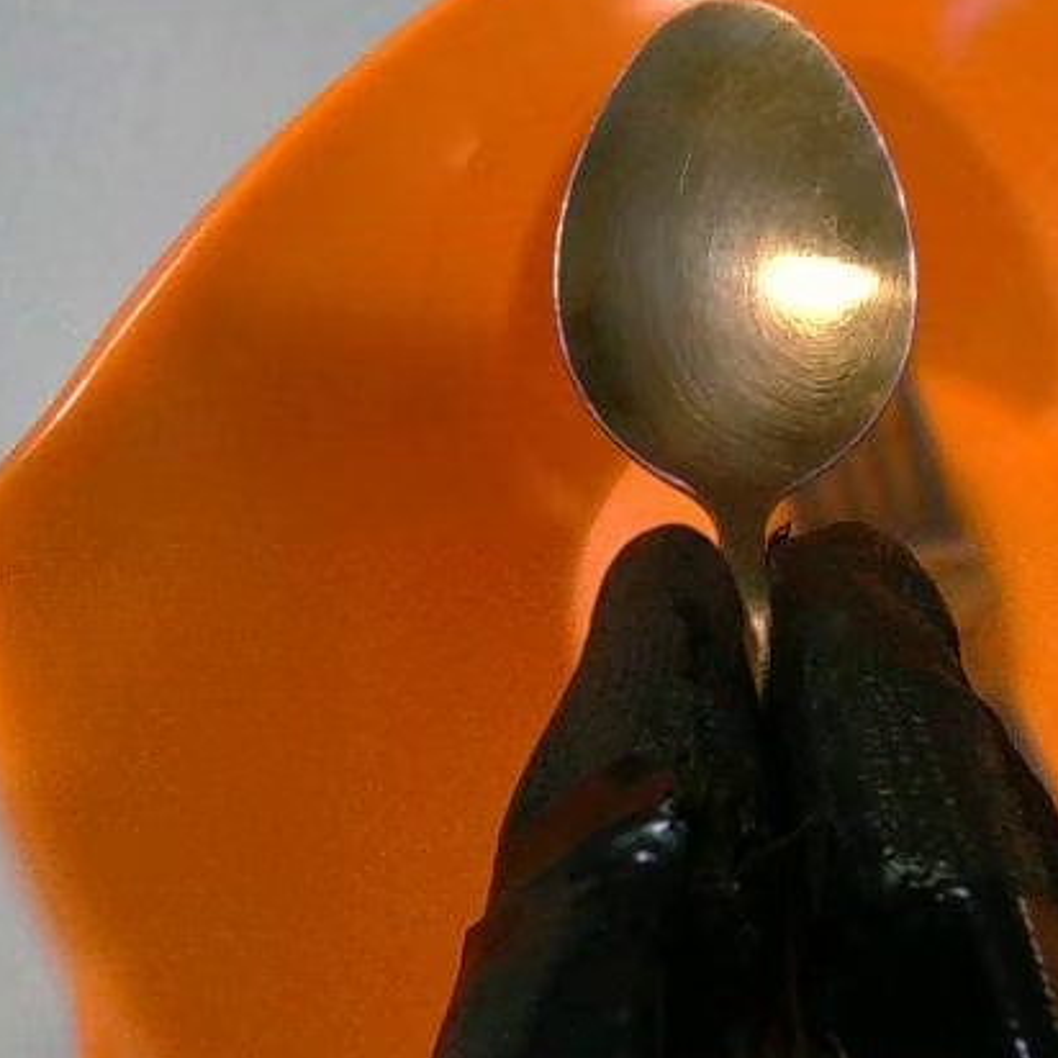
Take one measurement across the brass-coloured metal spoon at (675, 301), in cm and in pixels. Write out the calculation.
Actual size ≈ 4.1 cm
Edge pixels: (557, 247), (886, 398)
Apparent size = √((886 - 557)² + (398 - 247)²) = 362 px
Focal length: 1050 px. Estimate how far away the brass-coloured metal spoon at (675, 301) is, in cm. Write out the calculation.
Distance from the camera = focal length · actual size / apparent size = 1050 · 4.1 / 362 = 11.9 cm
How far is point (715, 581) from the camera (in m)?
0.09
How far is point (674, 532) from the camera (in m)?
0.10
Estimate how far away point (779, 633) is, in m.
0.08
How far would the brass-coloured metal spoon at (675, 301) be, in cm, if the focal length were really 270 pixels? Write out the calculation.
Distance from the camera = focal length · actual size / apparent size = 270 · 4.1 / 362 = 3.1 cm
